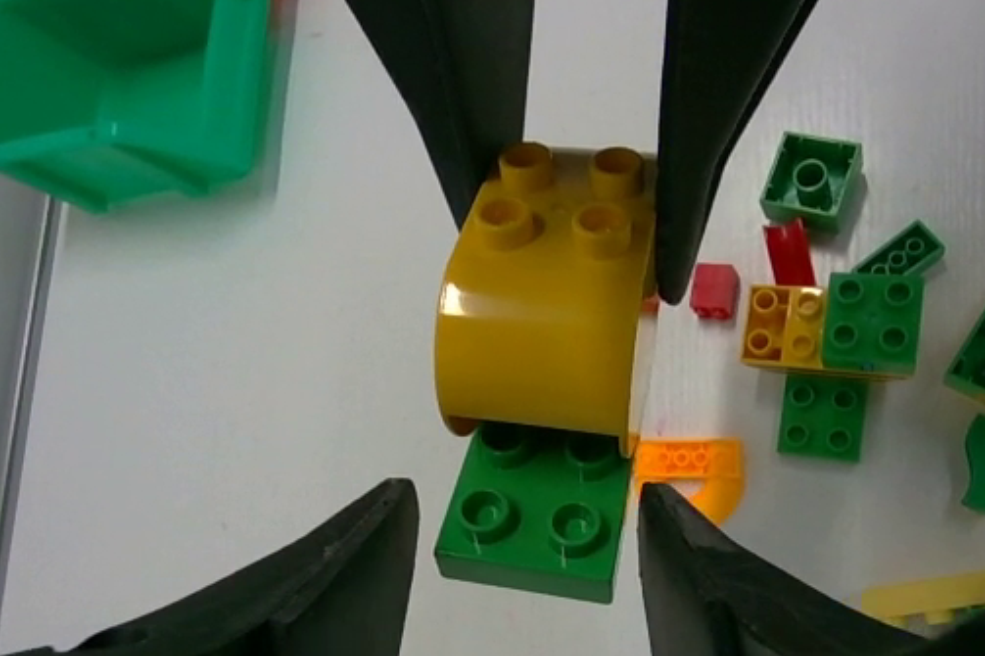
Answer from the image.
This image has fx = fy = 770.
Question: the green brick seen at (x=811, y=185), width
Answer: Approx. 1.4 inches.

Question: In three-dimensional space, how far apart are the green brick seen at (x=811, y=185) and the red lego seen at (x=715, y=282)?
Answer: Approx. 2.2 inches.

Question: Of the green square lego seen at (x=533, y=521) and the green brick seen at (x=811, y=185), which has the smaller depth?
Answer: The green square lego.

